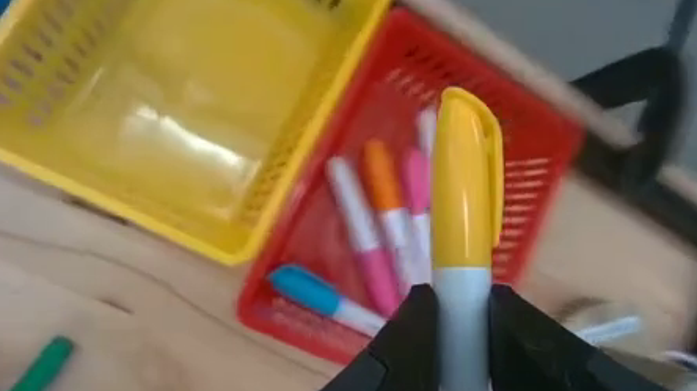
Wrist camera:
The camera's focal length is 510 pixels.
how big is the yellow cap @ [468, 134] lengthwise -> 3.7 cm
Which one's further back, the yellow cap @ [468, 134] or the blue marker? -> the blue marker
